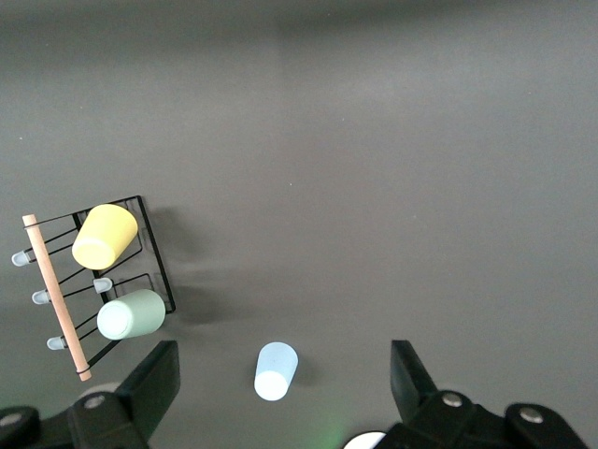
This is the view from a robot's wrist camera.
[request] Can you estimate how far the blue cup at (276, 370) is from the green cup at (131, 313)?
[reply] 25.2 cm
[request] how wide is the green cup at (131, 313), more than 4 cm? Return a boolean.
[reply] true
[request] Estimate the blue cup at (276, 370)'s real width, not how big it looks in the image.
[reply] 6.8 cm
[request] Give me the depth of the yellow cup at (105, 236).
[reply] 51.6 cm
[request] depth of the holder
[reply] 67.7 cm
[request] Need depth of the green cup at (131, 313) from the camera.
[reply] 53.5 cm
